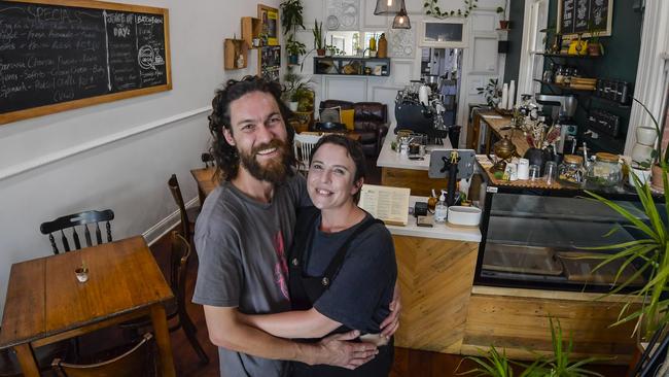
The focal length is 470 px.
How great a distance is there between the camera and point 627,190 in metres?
2.46

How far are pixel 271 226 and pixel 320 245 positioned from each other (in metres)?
0.17

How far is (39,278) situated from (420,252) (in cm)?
206

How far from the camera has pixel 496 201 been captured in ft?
8.82

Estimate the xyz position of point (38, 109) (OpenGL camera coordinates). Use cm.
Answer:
(-192, 51, -304)

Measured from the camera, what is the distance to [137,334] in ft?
9.24

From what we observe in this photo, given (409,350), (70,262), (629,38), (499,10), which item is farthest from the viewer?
(499,10)

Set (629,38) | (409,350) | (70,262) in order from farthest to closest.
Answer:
(629,38) → (409,350) → (70,262)

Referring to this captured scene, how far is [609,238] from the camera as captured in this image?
9.04ft

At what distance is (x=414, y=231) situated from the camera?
9.05 feet

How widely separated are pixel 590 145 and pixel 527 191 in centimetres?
296

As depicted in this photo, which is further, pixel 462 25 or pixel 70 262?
pixel 462 25

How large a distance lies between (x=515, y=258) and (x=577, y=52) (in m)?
3.02

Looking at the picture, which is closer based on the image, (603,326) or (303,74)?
(603,326)

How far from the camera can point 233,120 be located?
4.80ft

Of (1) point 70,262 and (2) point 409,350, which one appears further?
(2) point 409,350

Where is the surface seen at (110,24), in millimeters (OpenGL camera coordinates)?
(-1787, 1311, -3732)

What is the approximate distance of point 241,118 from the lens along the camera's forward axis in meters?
1.44

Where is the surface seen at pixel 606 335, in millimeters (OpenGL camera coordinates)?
(1656, -892, -2844)

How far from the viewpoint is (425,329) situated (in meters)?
2.98

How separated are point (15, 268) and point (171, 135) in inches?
98.6

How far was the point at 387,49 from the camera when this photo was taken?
27.8 ft

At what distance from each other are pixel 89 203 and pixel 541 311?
130 inches
